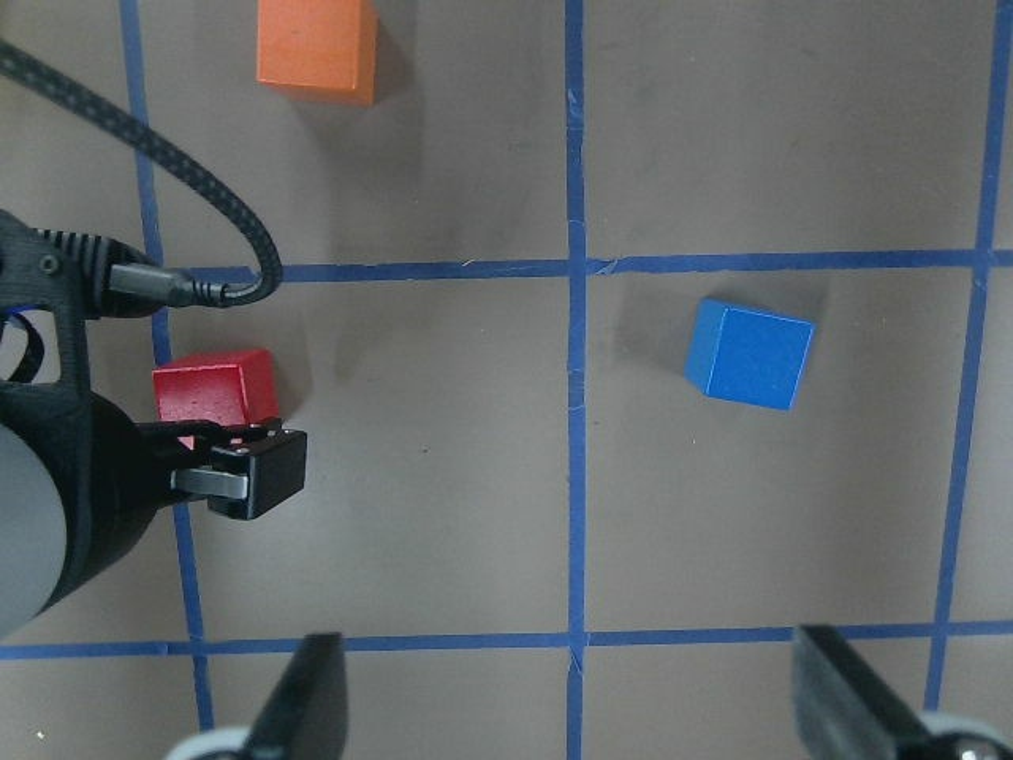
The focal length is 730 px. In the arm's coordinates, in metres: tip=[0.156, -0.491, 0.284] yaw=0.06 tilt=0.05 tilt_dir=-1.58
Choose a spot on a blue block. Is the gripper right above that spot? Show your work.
Blue block: pixel (747, 352)
Going straight down, the gripper lands at: (532, 408)
Gap right in the image ≈ 0.113 m
Gap up in the image ≈ 0.038 m
Image right, in the arm's axes = (cos(yaw), sin(yaw)) = (cos(0.06), sin(0.06)) = (0.998, 0.060)
Image up, in the arm's axes = (-sin(yaw), cos(yaw)) = (-0.060, 0.998)
Move = gap right × image right + gap up × image up = 0.113 × (0.998, 0.060) + 0.038 × (-0.060, 0.998) = (0.110, 0.045) m
Target = tip + move = (0.156, -0.491) + (0.110, 0.045) = (0.266, -0.446) m
Length of the move = √(0.110² + 0.045²) = 0.119 m
Lined up (within 0.02 m)? 0.119 ≥ 0.02, so no
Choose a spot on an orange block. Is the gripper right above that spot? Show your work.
Orange block: pixel (314, 43)
Going straight down, the gripper lands at: (532, 408)
Gap right in the image ≈ -0.106 m
Gap up in the image ≈ 0.194 m
Image right, in the arm's axes = (cos(yaw), sin(yaw)) = (cos(0.06), sin(0.06)) = (0.998, 0.060)
Image up, in the arm's axes = (-sin(yaw), cos(yaw)) = (-0.060, 0.998)
Move = gap right × image right + gap up × image up = -0.106 × (0.998, 0.060) + 0.194 × (-0.060, 0.998) = (-0.117, 0.187) m
Target = tip + move = (0.156, -0.491) + (-0.117, 0.187) = (0.039, -0.304) m
Length of the move = √((-0.117)² + 0.187²) = 0.221 m
Lined up (within 0.02 m)? 0.221 ≥ 0.02, so no
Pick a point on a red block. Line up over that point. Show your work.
Red block: pixel (227, 388)
Going straight down, the gripper lands at: (532, 408)
Gap right in the image ≈ -0.164 m
Gap up in the image ≈ 0.023 m
Image right, in the arm's axes = (cos(yaw), sin(yaw)) = (cos(0.06), sin(0.06)) = (0.998, 0.060)
Image up, in the arm's axes = (-sin(yaw), cos(yaw)) = (-0.060, 0.998)
Move = gap right × image right + gap up × image up = -0.164 × (0.998, 0.060) + 0.023 × (-0.060, 0.998) = (-0.165, 0.013) m
Target = tip + move = (0.156, -0.491) + (-0.165, 0.013) = (-0.009, -0.478) m
Length of the move = √((-0.165)² + 0.013²) = 0.166 m
Lined up already (within 0.02 m)? 0.166 ≥ 0.02, so no
